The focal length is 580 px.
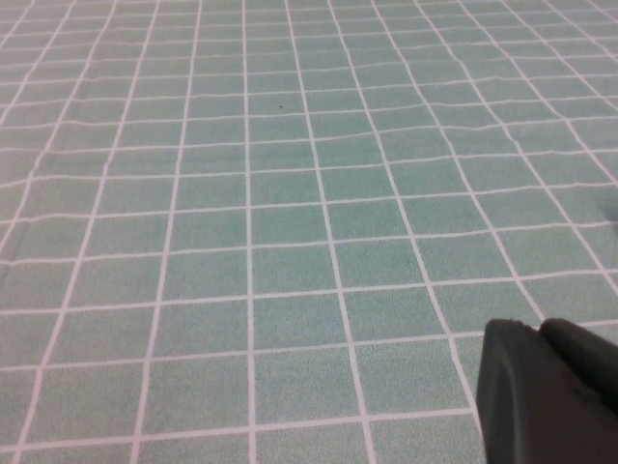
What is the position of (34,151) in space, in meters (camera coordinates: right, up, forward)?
(-0.190, 0.066, 0.414)

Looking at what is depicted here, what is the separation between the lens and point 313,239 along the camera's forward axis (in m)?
0.338

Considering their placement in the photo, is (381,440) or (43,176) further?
(43,176)

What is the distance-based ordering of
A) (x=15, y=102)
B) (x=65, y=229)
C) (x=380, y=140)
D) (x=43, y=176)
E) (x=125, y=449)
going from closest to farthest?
(x=125, y=449) → (x=65, y=229) → (x=43, y=176) → (x=380, y=140) → (x=15, y=102)

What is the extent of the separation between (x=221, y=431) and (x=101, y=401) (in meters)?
0.056

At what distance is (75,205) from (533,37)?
448 mm

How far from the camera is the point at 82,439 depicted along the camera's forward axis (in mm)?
241

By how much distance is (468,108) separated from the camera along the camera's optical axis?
45.8cm

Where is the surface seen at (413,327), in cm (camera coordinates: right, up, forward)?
(5.3, -4.0, 28.6)

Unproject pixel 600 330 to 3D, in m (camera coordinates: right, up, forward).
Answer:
(0.141, -0.041, 0.283)

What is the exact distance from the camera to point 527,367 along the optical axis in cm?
9.0

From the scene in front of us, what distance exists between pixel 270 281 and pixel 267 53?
0.304 meters

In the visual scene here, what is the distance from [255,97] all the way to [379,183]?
15.3 centimetres

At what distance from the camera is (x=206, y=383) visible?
0.262m

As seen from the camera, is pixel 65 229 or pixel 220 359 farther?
pixel 65 229

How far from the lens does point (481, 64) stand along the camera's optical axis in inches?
20.46

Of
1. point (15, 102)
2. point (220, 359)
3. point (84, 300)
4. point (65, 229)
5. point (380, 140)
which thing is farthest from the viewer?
point (15, 102)

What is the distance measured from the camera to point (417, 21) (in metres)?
0.603

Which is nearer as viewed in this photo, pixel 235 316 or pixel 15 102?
pixel 235 316

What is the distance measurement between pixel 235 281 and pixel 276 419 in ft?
0.286

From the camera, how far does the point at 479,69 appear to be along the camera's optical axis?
51.3cm

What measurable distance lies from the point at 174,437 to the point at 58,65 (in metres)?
0.405

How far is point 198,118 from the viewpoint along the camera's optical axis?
44.9cm
